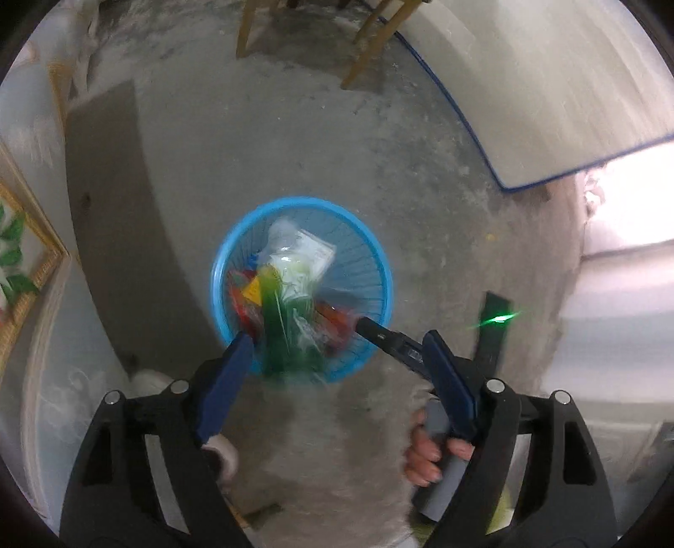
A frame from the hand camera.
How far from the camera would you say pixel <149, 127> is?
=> Roughly 433 millimetres.
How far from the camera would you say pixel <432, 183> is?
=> Roughly 757 millimetres.
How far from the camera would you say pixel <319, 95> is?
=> Roughly 628 millimetres.
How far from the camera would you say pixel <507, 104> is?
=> Roughly 704 millimetres.
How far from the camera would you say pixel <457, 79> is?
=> Roughly 796 millimetres.
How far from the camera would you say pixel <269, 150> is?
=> Roughly 554 millimetres.
